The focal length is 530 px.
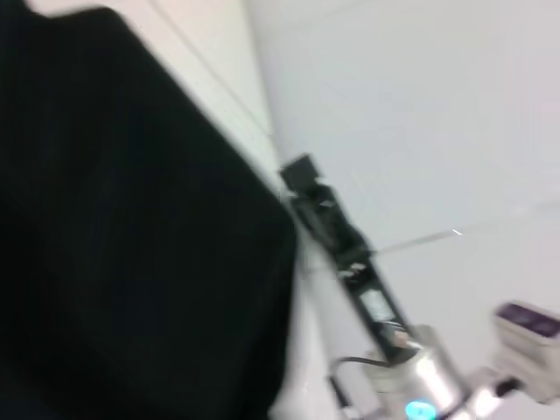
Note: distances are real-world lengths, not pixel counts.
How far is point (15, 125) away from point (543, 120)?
654 mm

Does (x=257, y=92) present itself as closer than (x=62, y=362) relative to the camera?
No

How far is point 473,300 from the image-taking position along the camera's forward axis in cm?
68.8

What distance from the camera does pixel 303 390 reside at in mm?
523

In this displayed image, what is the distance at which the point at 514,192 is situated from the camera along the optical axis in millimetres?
686

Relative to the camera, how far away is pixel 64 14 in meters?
0.274

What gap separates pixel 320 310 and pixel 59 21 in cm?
55.1

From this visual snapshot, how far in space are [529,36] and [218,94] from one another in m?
0.439

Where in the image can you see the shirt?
[132, 246]

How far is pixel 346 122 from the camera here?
760mm

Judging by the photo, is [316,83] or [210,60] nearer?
[210,60]

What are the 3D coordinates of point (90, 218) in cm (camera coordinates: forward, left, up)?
(23.2, 7.9, -0.2)

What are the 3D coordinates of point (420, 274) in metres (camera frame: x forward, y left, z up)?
(0.709, -0.194, -0.081)

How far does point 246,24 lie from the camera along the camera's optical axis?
790 mm

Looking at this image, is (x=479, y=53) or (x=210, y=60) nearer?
(x=210, y=60)

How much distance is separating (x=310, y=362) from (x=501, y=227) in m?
0.308

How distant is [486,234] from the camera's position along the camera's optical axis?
27.19 inches

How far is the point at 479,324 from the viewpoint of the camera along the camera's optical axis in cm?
68.4
